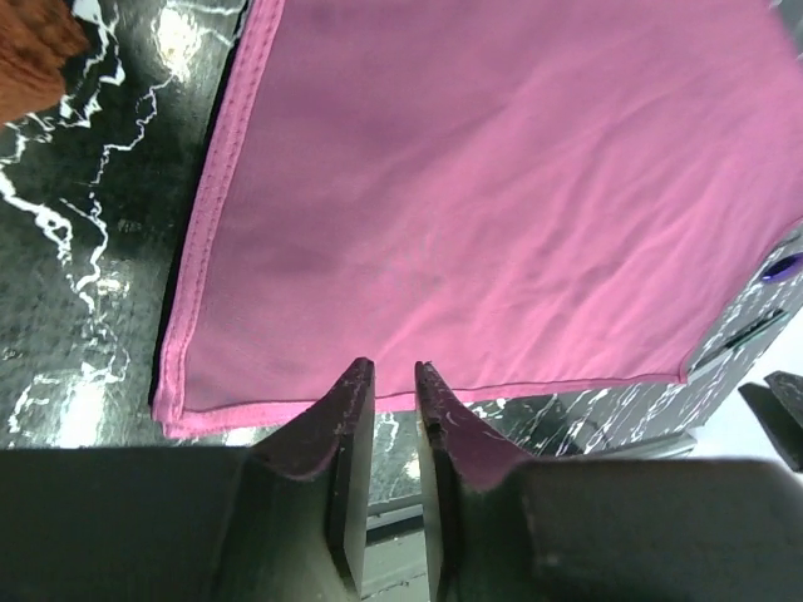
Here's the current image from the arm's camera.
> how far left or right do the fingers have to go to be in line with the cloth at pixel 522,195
For the cloth at pixel 522,195: 5.3 cm right.
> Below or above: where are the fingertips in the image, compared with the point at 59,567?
The fingertips appear above the point at 59,567 in the image.
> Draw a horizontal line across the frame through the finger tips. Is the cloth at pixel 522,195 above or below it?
In the frame, the cloth at pixel 522,195 is above the finger tips.
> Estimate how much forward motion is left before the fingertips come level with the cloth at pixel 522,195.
Approx. 9.4 cm.
